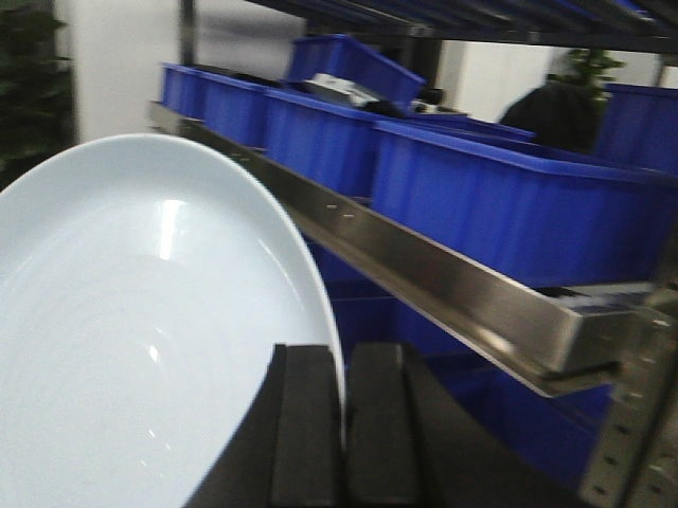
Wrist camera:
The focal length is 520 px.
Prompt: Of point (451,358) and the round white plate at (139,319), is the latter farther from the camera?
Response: No

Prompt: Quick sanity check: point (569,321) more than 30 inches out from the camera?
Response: No

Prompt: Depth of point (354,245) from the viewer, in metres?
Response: 0.92 metres

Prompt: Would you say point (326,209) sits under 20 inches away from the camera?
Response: No

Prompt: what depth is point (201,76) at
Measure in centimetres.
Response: 149 centimetres

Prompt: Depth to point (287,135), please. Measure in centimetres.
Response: 114 centimetres

